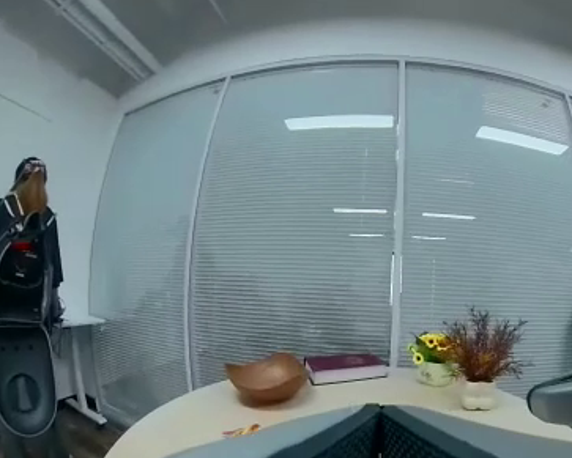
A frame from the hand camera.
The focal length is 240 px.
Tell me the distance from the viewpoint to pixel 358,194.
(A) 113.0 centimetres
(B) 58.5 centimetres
A
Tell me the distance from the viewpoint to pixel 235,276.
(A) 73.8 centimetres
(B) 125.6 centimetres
B
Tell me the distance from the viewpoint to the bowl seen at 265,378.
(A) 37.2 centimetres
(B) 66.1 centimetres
B
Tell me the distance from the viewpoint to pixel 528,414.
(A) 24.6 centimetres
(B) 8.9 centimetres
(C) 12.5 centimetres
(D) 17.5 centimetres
A
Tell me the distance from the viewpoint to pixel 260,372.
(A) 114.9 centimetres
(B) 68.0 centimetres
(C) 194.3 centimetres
B
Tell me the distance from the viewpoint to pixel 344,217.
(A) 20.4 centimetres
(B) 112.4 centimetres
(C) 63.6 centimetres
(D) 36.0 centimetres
B
